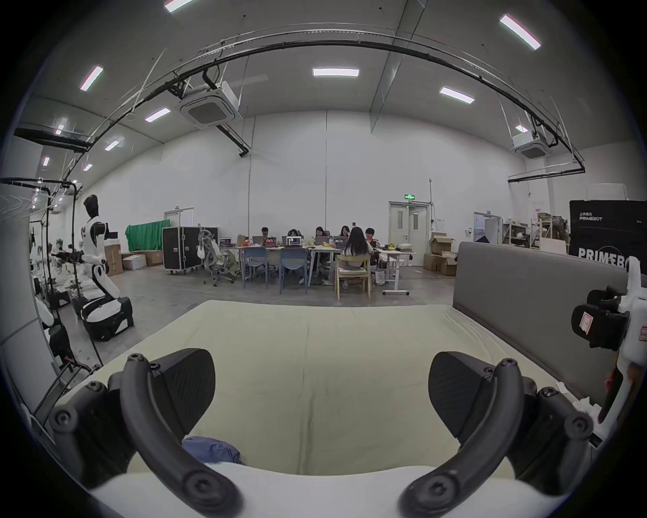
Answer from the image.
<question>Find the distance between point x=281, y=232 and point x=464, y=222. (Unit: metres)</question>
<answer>6.72</answer>
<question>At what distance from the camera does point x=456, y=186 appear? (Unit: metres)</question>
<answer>5.76</answer>
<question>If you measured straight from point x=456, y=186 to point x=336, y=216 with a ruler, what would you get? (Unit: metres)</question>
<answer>4.74</answer>
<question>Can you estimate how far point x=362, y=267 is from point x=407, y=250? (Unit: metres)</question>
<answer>0.87</answer>
